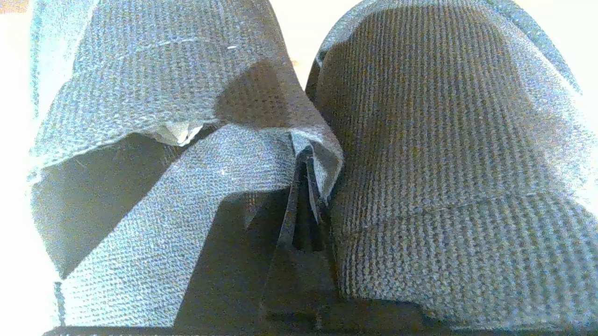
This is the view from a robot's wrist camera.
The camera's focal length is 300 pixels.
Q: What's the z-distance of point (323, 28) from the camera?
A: 31.4 centimeters
